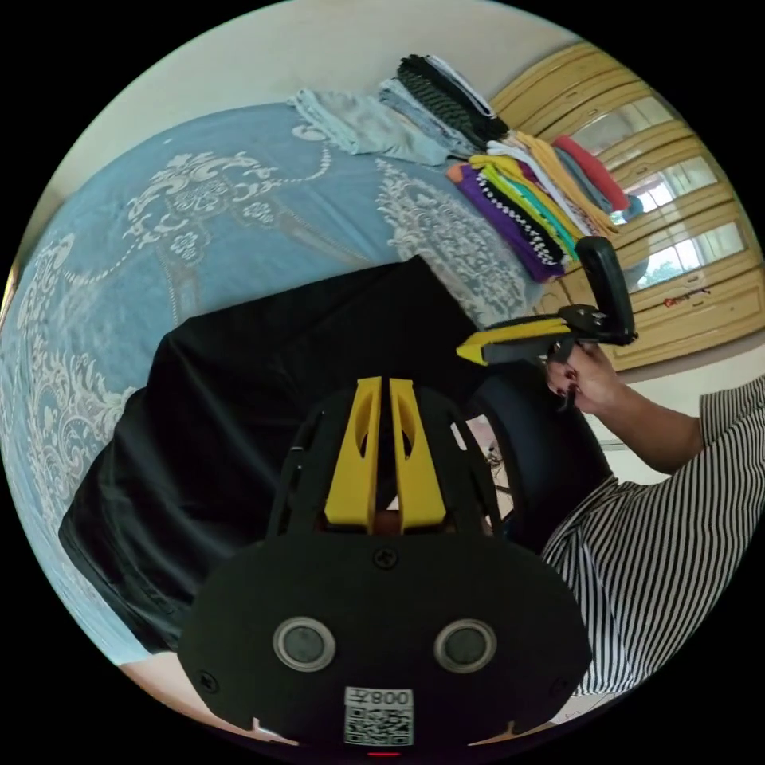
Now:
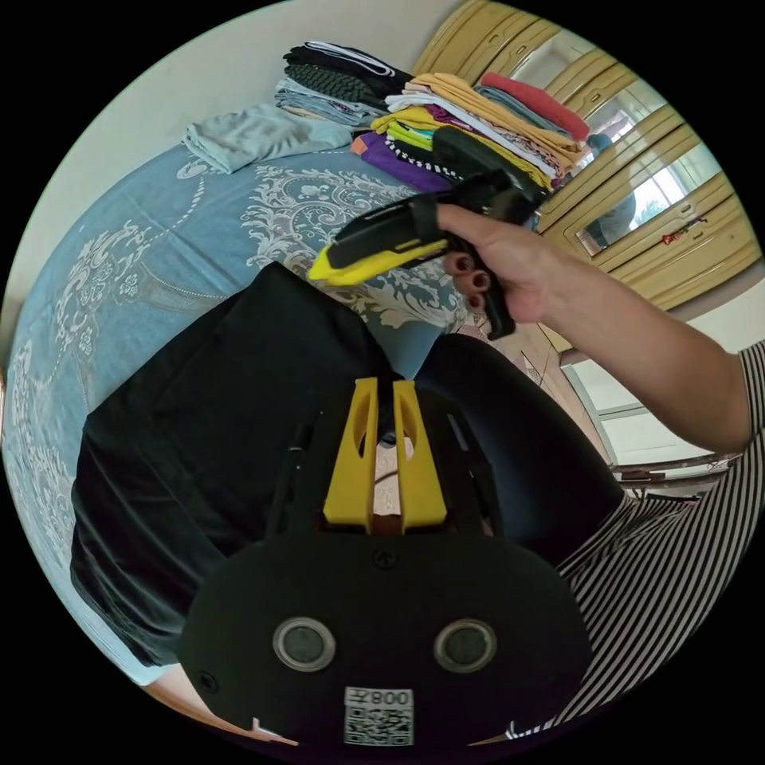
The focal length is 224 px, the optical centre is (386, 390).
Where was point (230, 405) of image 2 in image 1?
[387, 347]
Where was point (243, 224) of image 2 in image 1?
[378, 208]
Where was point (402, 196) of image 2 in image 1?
[483, 227]
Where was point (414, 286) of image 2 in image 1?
[495, 301]
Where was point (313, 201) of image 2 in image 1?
[427, 210]
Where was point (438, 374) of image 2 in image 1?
[510, 364]
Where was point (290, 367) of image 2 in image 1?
[431, 333]
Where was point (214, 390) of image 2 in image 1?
[374, 332]
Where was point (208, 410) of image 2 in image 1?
[367, 347]
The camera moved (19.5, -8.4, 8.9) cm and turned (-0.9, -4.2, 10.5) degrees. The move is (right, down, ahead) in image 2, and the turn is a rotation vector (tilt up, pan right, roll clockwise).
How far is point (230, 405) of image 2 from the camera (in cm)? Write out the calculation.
Same point in image 1: (387, 347)
Lens distortion: too large to triangulate
Depth by eye ≈ 22.4 cm
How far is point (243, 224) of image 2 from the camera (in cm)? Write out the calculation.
Same point in image 1: (378, 208)
Lens distortion: too large to triangulate
Depth by eye ≈ 28.1 cm
